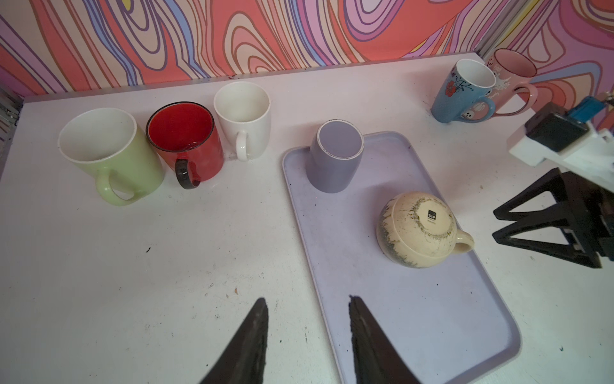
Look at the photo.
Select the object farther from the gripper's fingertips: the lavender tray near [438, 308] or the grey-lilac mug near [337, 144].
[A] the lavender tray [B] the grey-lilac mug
A
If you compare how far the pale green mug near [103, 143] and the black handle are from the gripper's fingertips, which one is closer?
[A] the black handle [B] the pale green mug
A
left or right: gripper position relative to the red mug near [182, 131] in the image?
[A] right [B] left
A
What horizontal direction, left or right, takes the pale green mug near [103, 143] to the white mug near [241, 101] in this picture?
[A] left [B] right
B
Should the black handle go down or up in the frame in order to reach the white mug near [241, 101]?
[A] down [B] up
B
